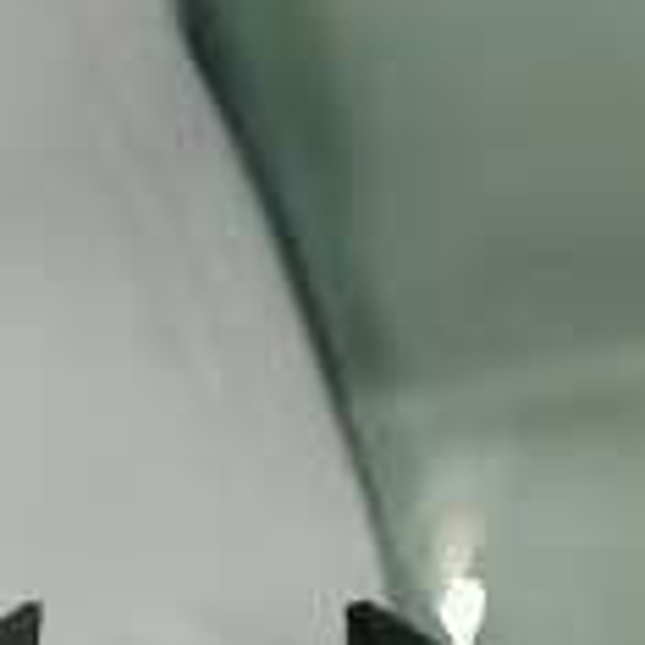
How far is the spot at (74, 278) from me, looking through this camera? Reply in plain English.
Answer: The image puts the spot at (74, 278) at a depth of 224mm.
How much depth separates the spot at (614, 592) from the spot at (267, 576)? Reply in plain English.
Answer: The depth of the spot at (267, 576) exceeds that of the spot at (614, 592) by 35mm.
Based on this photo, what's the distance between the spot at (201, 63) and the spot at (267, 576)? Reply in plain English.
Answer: Straight-line distance, the spot at (201, 63) to the spot at (267, 576): 97mm.
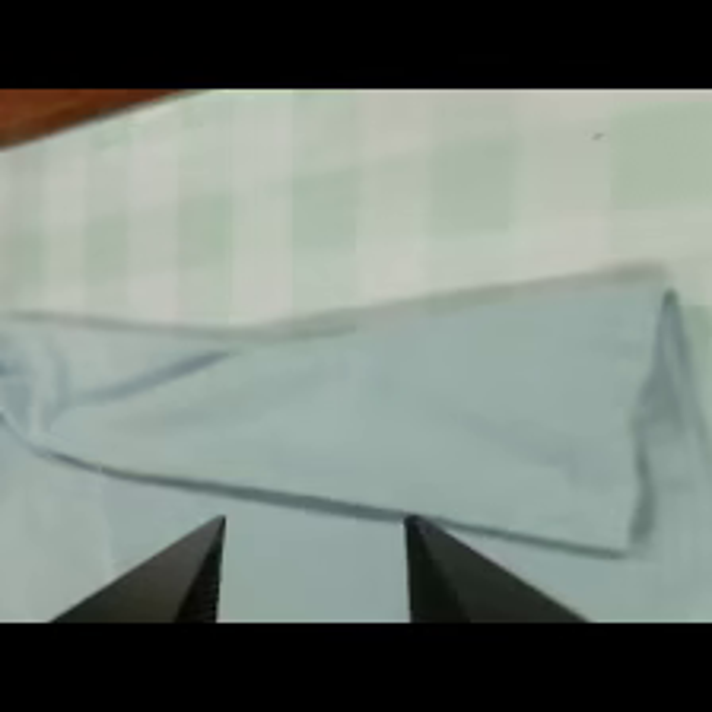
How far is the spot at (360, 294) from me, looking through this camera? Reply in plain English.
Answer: The image puts the spot at (360, 294) at a depth of 355mm.
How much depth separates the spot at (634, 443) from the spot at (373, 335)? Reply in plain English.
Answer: The depth of the spot at (373, 335) exceeds that of the spot at (634, 443) by 62mm.
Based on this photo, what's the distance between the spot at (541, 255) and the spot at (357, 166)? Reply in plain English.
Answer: Straight-line distance, the spot at (541, 255) to the spot at (357, 166): 104mm.
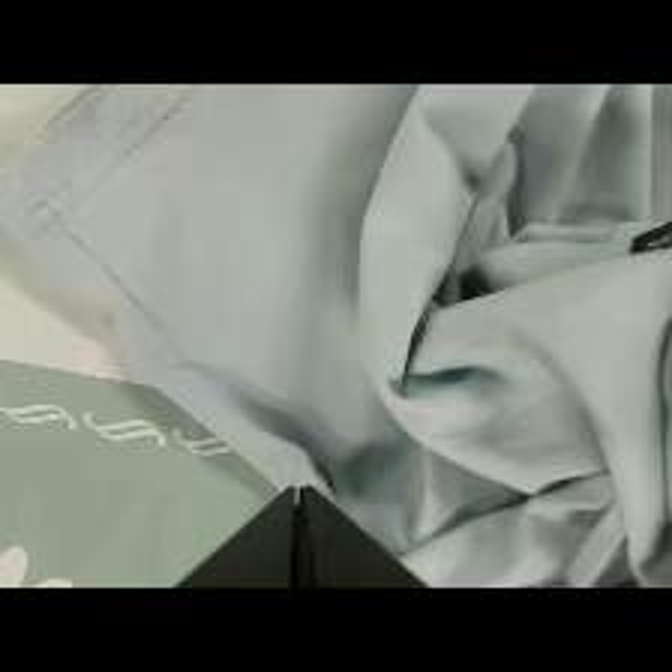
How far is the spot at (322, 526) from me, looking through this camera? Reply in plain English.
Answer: The image puts the spot at (322, 526) at a depth of 163mm.
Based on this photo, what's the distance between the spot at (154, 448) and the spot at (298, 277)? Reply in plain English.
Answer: Straight-line distance, the spot at (154, 448) to the spot at (298, 277): 90mm.
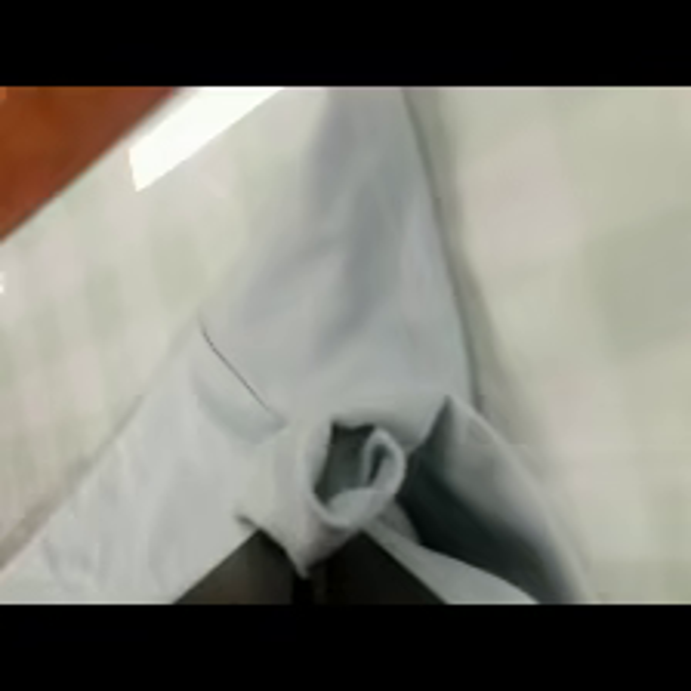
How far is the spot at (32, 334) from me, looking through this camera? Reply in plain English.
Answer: The image puts the spot at (32, 334) at a depth of 512mm.
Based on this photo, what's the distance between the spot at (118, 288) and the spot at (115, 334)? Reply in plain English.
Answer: Straight-line distance, the spot at (118, 288) to the spot at (115, 334): 29mm.
